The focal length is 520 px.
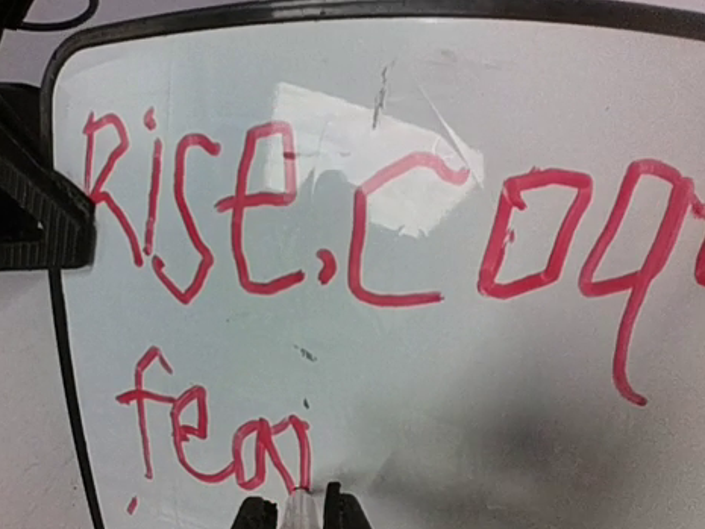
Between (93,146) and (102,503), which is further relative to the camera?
(102,503)

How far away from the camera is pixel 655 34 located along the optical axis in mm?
82

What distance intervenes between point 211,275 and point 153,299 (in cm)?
2.2

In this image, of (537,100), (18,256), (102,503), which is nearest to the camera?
(537,100)

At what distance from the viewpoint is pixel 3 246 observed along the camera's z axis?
137mm

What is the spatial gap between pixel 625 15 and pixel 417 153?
5.1 centimetres

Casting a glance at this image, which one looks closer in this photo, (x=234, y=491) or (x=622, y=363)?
(x=622, y=363)

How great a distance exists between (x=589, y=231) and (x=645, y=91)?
0.097 feet

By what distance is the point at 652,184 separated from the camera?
9.0cm

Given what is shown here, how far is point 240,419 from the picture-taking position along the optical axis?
13.5 cm

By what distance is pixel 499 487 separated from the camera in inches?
4.49

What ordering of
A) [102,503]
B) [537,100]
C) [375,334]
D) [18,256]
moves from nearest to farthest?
[537,100] → [375,334] → [18,256] → [102,503]

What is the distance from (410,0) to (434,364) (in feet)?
0.252

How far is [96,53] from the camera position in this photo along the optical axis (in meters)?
0.123

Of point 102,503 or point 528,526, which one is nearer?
point 528,526

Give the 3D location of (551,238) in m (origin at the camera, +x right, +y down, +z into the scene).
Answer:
(0.040, -0.005, 0.099)

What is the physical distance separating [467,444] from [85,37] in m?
0.146

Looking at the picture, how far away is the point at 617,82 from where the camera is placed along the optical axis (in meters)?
0.088

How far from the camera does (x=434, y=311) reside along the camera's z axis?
11.1 centimetres

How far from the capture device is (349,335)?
0.118 meters

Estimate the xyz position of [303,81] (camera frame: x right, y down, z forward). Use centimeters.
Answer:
(-1.0, -4.0, 10.8)

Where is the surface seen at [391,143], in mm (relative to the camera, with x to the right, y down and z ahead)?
(8, -25, 105)

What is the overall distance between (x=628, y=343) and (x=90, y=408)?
6.28 inches
